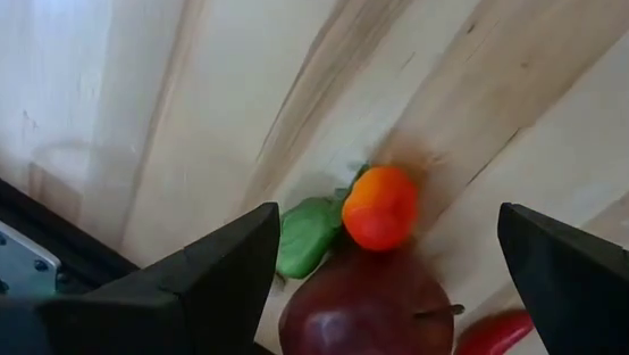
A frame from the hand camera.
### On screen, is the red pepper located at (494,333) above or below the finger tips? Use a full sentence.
In the 2D image, the red pepper located at (494,333) is below the finger tips.

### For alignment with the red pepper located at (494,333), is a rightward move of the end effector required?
yes

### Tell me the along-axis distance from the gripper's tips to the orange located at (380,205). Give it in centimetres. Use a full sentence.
Along the gripper's pointing direction, the orange located at (380,205) lies ahead of the fingertips by 2.7 cm.

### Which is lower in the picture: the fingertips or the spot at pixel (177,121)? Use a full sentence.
The fingertips are lower in the picture.

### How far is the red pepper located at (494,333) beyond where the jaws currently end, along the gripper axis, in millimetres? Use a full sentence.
Depth-wise, along the approach, the red pepper located at (494,333) lies in front of the fingers by 41 mm.

